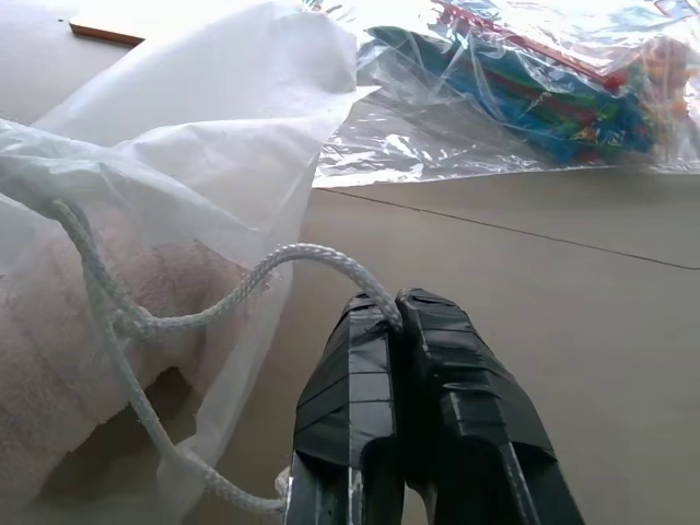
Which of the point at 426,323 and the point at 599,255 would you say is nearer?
the point at 426,323

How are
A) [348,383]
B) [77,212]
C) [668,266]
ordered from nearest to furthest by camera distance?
[348,383] < [77,212] < [668,266]

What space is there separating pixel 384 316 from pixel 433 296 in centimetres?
1.1

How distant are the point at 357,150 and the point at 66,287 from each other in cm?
16.0

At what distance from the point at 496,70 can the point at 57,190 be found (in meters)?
0.25

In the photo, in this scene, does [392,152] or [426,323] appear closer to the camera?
[426,323]

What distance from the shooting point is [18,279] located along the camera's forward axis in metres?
0.10

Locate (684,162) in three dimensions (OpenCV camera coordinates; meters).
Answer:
(0.195, -0.058, 0.244)

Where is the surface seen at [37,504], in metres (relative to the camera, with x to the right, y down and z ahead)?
(-0.078, 0.061, 0.108)

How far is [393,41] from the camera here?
0.887 ft

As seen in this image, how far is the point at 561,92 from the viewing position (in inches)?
9.88

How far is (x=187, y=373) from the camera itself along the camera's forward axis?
0.418ft

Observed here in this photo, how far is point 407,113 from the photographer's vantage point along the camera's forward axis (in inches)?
9.65

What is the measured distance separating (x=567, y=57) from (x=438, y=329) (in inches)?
9.97

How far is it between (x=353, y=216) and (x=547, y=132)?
134mm

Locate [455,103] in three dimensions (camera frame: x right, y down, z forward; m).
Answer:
(0.066, -0.094, 0.253)

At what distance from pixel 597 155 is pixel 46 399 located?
0.899ft

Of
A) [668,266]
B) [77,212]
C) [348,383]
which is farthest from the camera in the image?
[668,266]

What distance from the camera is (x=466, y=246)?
19.5 centimetres

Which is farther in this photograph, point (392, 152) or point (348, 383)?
point (392, 152)

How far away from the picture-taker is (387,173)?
222 mm

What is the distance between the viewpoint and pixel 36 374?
0.323 feet

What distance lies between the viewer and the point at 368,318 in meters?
0.08
